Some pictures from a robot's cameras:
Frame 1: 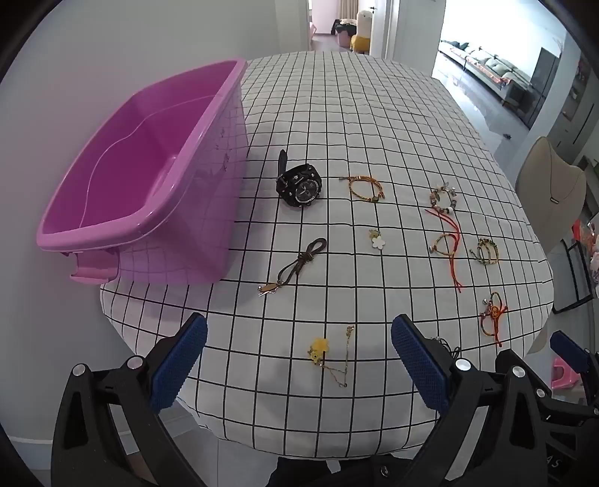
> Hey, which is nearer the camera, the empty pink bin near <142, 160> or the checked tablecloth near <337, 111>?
empty pink bin
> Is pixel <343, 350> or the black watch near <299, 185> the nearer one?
pixel <343, 350>
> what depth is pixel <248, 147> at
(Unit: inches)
16.7
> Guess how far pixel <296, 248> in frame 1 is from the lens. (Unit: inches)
12.4
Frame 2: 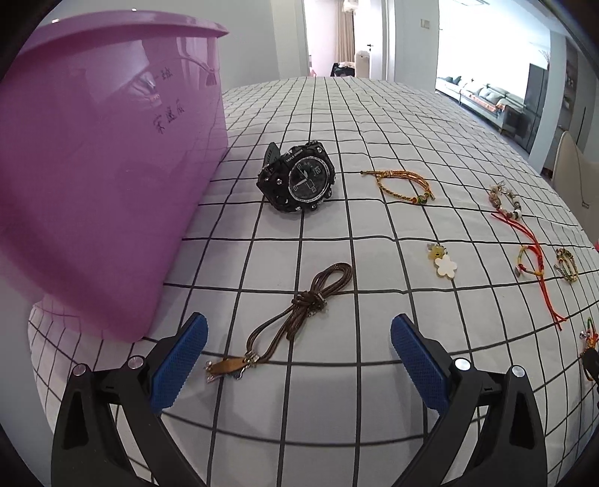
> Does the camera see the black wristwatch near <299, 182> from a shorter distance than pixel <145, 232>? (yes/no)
No.
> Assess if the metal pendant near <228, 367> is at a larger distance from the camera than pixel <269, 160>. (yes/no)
No.
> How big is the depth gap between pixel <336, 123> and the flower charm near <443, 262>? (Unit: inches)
7.8
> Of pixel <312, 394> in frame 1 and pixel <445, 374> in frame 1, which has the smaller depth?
pixel <445, 374> in frame 1
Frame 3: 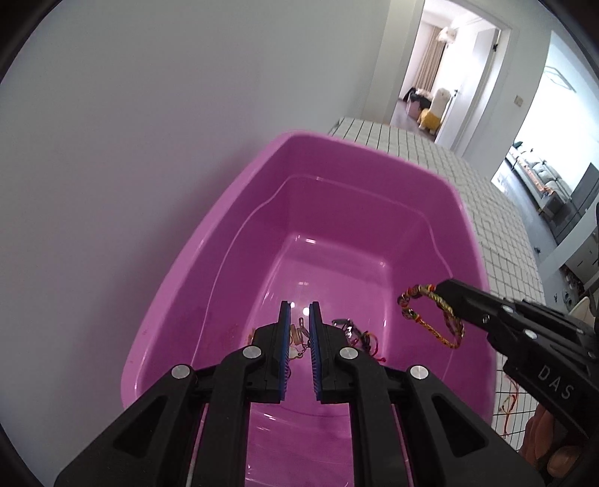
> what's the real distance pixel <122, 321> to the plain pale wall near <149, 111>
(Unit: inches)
6.5
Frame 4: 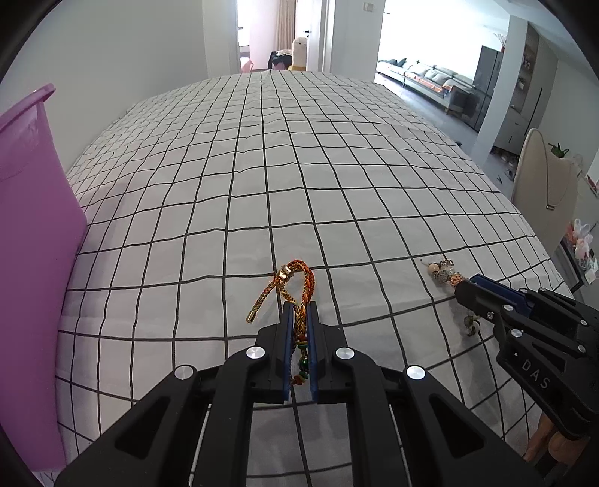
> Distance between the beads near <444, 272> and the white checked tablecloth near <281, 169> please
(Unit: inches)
7.9
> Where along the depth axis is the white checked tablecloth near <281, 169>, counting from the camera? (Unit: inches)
10.0
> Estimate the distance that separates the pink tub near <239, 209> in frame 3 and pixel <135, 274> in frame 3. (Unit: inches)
4.3
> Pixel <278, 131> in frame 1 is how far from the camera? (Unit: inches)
17.5
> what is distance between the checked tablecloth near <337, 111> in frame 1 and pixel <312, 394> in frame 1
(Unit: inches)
22.1
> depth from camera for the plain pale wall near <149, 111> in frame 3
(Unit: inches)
4.2
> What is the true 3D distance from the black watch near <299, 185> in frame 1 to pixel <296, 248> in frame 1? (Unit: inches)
3.5
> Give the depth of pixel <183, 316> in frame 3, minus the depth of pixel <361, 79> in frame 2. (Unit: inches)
-24.5
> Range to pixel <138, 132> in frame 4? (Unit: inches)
14.4
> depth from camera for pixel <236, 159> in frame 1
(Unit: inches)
12.4
